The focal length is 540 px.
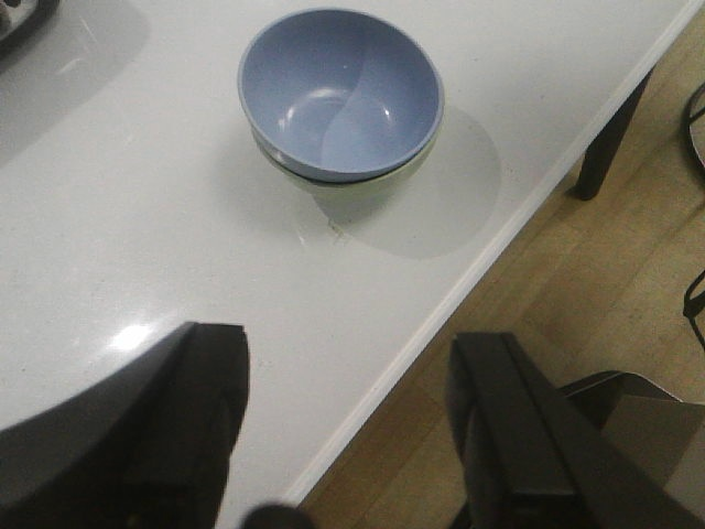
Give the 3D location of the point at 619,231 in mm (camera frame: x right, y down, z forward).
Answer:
(592, -18, 1210)

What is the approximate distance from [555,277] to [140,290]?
992 mm

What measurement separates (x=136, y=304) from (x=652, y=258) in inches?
44.43

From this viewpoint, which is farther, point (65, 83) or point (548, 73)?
point (65, 83)

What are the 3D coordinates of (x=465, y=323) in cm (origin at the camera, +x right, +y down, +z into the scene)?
(23.9, 17.8, 115.5)

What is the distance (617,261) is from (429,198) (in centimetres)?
94.7

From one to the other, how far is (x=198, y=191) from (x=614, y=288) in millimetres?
1010

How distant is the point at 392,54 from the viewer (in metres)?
0.392

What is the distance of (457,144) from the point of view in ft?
1.342

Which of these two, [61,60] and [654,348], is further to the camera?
[654,348]

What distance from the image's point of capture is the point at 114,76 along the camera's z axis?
47.9 cm

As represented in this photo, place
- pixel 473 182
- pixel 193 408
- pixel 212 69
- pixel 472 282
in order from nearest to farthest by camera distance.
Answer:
pixel 193 408, pixel 472 282, pixel 473 182, pixel 212 69

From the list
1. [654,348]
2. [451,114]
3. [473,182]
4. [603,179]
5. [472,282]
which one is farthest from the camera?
[603,179]

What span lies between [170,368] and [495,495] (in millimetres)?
57

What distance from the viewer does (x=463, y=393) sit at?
0.100 metres

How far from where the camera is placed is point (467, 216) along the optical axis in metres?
0.382

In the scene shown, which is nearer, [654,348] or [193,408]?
[193,408]

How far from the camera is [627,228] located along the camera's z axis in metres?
1.211

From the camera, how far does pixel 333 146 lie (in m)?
0.398

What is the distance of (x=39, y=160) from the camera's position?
1.462 ft

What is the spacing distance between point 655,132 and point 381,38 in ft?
3.826

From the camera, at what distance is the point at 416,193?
0.394 meters

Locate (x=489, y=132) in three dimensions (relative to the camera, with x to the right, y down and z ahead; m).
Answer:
(0.103, -0.081, 0.411)
